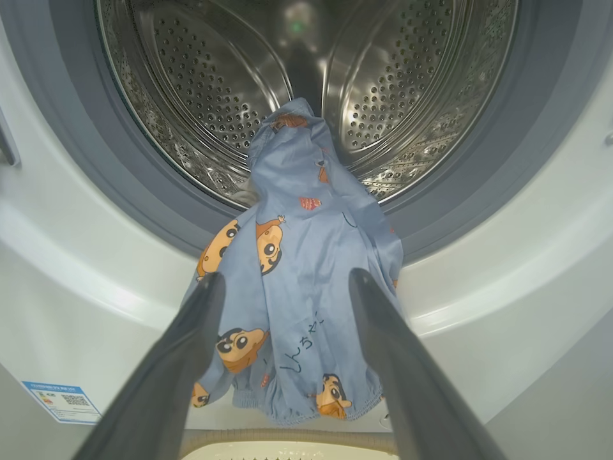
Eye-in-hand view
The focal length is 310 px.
The extra depth of the point at x=297, y=413 over the point at x=229, y=343 is 0.042 m.
In this image, the depth of the point at x=611, y=437 is roughly 0.463 m.
The estimated depth of the point at x=521, y=441 from the camera is 0.444 m.
Straight-line distance, the point at x=543, y=264 to the point at x=297, y=413: 0.219 m.
Relative to the camera, the point at x=543, y=264 sits at a depth of 0.243 m.
From where the picture was taken, the point at x=604, y=59 is about 0.165 m away.
Straight-line distance, the point at x=604, y=59 to the point at x=229, y=343: 0.267 m.
